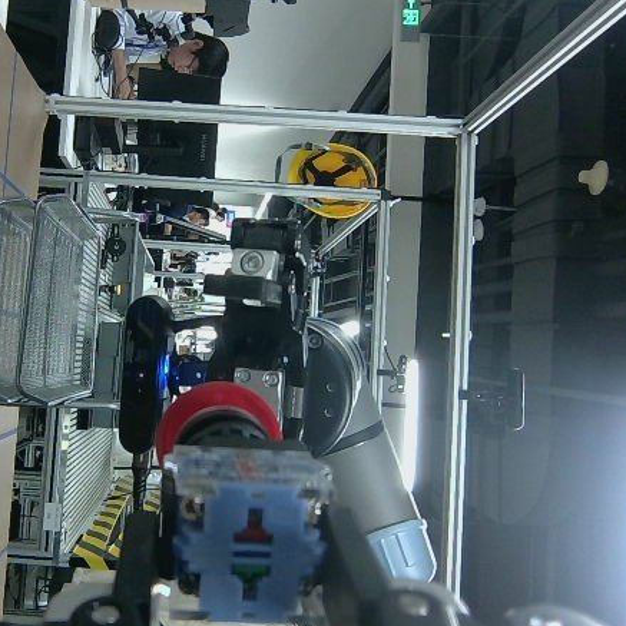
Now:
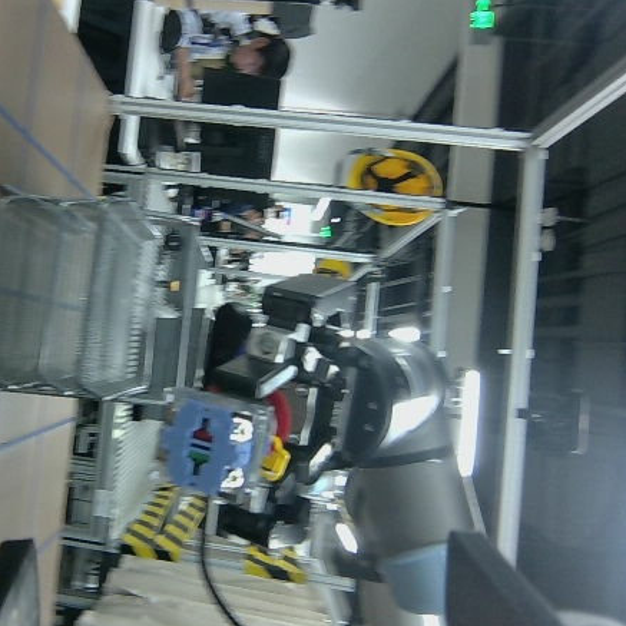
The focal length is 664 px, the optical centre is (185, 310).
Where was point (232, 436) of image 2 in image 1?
moved
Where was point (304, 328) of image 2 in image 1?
moved
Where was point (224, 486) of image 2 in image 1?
moved
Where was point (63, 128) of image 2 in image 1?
out of view
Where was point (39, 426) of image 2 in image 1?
out of view
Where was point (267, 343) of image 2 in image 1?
moved
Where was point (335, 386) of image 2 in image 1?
moved
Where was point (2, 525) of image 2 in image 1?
out of view
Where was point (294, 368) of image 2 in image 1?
moved
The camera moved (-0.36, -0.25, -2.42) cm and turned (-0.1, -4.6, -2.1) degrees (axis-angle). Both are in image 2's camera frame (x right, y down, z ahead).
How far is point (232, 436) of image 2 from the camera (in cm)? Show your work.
Match in image 1: it moved, so can't triangulate
Depth by eye ≈ 35.4 cm
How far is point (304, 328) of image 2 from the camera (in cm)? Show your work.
Match in image 1: it moved, so can't triangulate
Depth by eye ≈ 42.4 cm
